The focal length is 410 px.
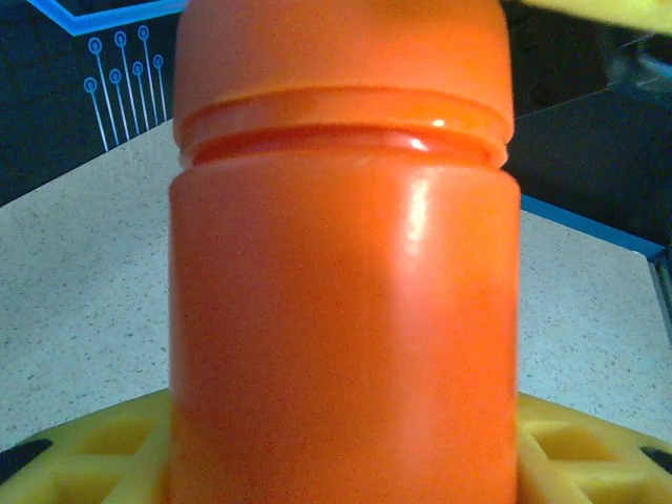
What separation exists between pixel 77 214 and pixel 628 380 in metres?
0.588

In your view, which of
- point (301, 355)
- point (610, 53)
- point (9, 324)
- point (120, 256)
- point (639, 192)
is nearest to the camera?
point (301, 355)

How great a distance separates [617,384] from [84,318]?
19.46 inches

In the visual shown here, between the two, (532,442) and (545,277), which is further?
(545,277)

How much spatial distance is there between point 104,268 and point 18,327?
0.272 ft

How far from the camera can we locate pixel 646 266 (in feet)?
1.786

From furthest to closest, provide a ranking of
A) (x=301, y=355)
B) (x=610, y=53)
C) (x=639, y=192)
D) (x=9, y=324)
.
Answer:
(x=639, y=192)
(x=9, y=324)
(x=610, y=53)
(x=301, y=355)

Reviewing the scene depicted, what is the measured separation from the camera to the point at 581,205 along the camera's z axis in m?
0.616

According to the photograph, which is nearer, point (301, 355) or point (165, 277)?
point (301, 355)

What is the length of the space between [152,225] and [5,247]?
0.131 m

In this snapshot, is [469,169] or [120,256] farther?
[120,256]

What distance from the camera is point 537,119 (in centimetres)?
57.2

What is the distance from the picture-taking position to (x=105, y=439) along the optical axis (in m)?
0.064

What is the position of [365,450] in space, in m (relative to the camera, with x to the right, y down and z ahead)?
(0.003, 0.023, 0.047)

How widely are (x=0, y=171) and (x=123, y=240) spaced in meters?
0.140

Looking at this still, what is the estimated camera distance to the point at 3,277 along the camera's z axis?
0.361 metres

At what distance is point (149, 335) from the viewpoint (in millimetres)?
345

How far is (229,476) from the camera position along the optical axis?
0.050 metres

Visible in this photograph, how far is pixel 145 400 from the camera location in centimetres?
7.3

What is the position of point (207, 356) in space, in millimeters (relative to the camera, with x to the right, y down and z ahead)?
(-16, 13, 52)

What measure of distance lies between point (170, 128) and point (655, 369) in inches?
26.13

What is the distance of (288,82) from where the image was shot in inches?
1.90

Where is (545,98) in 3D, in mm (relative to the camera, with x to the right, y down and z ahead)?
(58, -42, 112)
